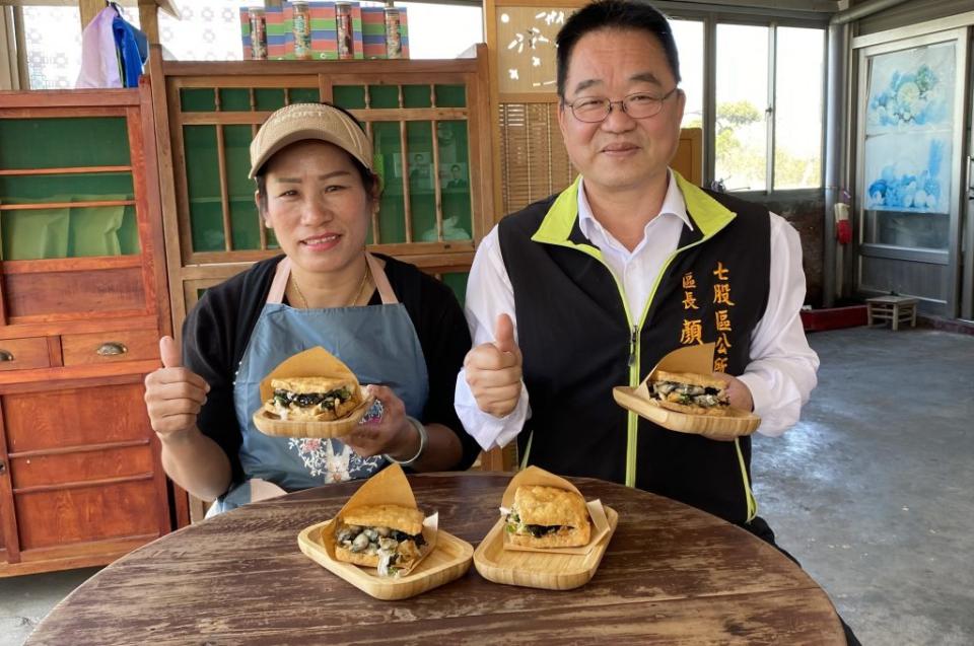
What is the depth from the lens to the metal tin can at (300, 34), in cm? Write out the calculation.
Edge pixels: (300, 2), (302, 59)
True size across the line of sight ≈ 23.7 cm
Size in pixels = √((302 − 300)² + (59 − 2)²) = 57 px
Focal length ≈ 770 px
Distance from the camera = focal length × true size ÷ size in pixels = 770 × 23.7 ÷ 57 = 320.2 cm
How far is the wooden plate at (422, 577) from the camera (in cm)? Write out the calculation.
Edge pixels: (299, 549), (472, 562)
True size across the line of sight ≈ 28.7 cm
Size in pixels = √((472 − 299)² + (562 − 549)²) = 173 px
Distance from the camera = focal length × true size ÷ size in pixels = 770 × 28.7 ÷ 173 = 127.7 cm
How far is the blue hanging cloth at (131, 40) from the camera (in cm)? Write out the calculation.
Edge pixels: (115, 3), (130, 88)
True size across the line of sight ≈ 36.5 cm
Size in pixels = √((130 − 115)² + (88 − 3)²) = 86 px
Distance from the camera = focal length × true size ÷ size in pixels = 770 × 36.5 ÷ 86 = 326.8 cm
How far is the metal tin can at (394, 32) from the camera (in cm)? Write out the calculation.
Edge pixels: (392, 6), (394, 58)
True size across the line of sight ≈ 22.8 cm
Size in pixels = √((394 − 392)² + (58 − 6)²) = 52 px
Distance from the camera = focal length × true size ÷ size in pixels = 770 × 22.8 ÷ 52 = 337.6 cm
